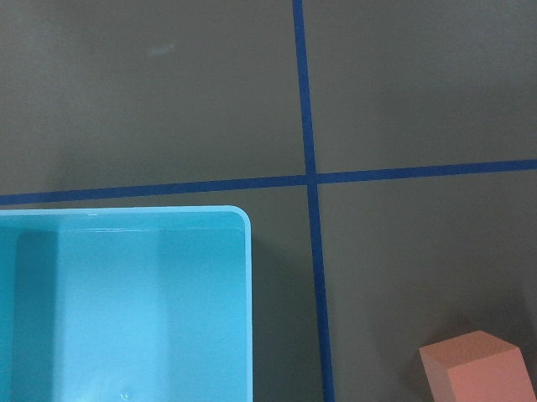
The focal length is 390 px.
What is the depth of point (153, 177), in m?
0.39
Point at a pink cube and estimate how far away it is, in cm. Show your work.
Pixel: (474, 366)
Edge pixels: (424, 366), (524, 366)
Apparent size = 524 - 424 = 100 px
Physical size ≈ 8.1 cm
Depth = focal length × physical size / apparent size = 390 × 8.1 / 100 = 31.6 cm
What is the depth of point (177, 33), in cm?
40.5
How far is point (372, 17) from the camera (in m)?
0.40
